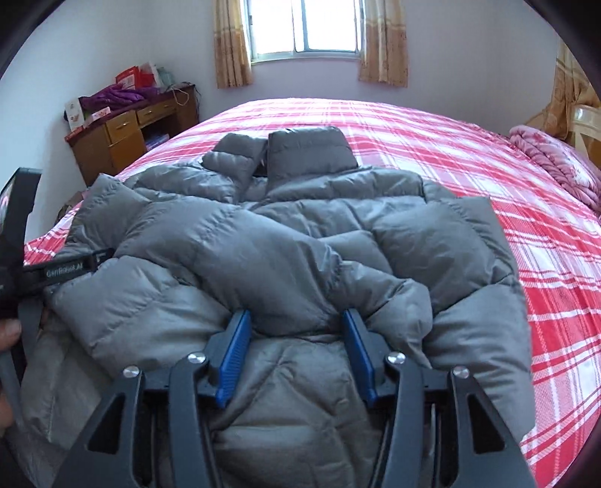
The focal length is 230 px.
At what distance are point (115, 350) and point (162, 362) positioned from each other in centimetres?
2.6

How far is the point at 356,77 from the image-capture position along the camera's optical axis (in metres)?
1.379

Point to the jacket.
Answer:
(301,233)

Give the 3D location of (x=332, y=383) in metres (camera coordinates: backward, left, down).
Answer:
(-0.080, -0.016, 0.050)

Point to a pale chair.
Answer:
[586,124]

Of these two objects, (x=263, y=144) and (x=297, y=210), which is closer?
(x=297, y=210)

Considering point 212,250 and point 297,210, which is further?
point 297,210

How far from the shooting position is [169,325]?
0.294ft

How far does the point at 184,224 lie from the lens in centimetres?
12.9

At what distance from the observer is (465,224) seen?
0.126m

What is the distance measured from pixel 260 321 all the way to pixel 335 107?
82.0 centimetres

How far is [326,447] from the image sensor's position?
0.194ft

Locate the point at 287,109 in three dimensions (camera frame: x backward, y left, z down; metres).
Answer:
(-0.685, 0.019, -0.510)

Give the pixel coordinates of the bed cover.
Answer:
[488,150]

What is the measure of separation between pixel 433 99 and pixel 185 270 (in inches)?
83.66

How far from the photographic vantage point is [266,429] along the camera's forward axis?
0.213ft

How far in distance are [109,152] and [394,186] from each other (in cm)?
158.8

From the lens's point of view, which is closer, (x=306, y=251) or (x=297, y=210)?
(x=306, y=251)

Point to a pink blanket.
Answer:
(552, 161)

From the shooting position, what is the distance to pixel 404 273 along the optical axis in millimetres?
121

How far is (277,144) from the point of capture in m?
0.243
